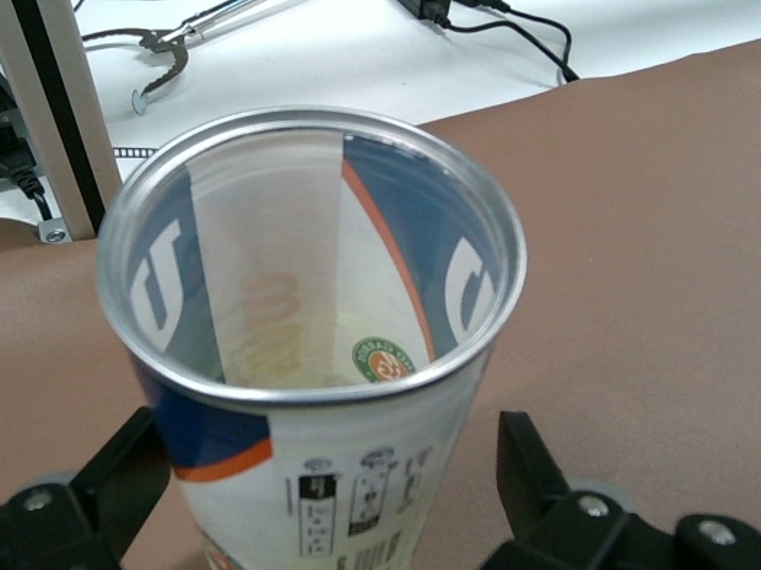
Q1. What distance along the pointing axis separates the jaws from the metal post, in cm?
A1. 12

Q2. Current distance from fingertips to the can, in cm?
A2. 7

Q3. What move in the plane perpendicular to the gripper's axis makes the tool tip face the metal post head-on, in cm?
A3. left by 16, then up by 14

